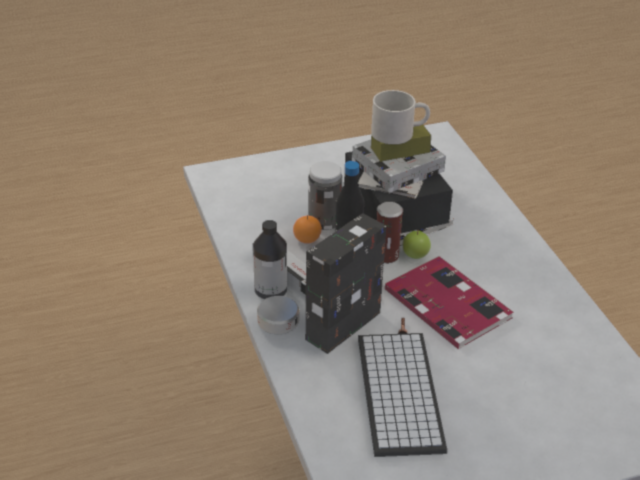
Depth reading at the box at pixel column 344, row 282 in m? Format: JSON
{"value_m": 1.96}
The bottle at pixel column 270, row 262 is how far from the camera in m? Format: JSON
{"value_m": 2.09}
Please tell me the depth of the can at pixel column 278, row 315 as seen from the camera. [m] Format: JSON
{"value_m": 2.06}
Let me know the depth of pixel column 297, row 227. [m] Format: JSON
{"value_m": 2.27}
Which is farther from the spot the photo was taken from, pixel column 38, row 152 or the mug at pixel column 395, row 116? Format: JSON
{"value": "pixel column 38, row 152"}
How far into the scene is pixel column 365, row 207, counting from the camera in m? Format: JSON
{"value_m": 2.34}
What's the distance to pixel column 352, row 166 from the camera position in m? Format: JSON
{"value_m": 2.13}
